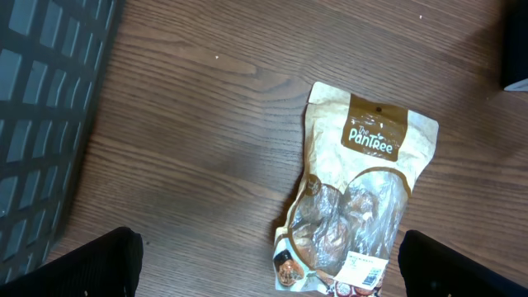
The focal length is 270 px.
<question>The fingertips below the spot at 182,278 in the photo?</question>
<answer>Nope</answer>
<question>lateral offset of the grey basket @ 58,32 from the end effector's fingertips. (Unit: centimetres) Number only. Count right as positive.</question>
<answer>-13.4</answer>
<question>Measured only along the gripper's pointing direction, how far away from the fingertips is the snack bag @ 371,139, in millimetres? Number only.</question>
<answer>193</answer>
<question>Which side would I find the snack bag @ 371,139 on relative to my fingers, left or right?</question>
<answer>right</answer>
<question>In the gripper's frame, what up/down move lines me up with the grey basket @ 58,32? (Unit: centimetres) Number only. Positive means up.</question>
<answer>6.4</answer>
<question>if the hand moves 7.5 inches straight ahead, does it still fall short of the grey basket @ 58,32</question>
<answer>Nope</answer>
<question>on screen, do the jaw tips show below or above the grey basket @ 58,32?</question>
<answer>Below</answer>
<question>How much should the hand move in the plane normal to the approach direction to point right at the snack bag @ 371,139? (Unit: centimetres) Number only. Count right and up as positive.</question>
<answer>(11.6, -4.6)</answer>
